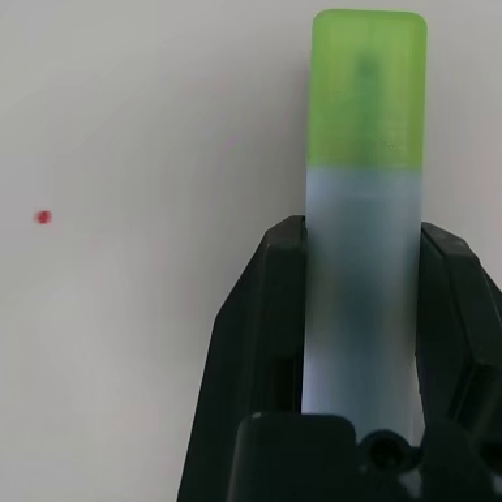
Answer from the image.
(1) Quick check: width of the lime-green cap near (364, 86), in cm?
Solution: 2.4 centimetres
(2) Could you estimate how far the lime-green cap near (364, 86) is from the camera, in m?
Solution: 0.107 metres
